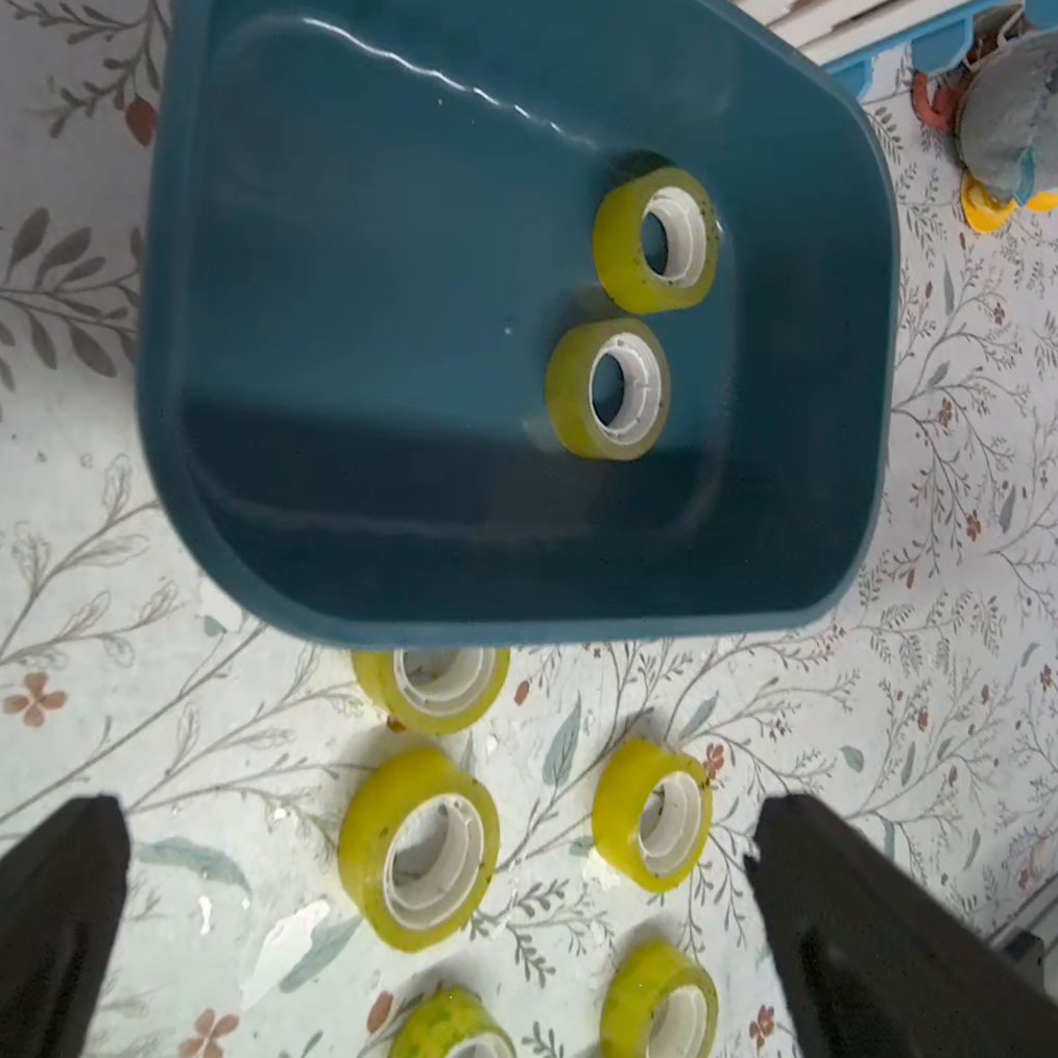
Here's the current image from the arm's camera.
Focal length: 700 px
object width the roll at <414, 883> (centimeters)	5
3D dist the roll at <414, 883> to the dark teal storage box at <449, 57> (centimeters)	24
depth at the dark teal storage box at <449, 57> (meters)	0.22
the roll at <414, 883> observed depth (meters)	0.22
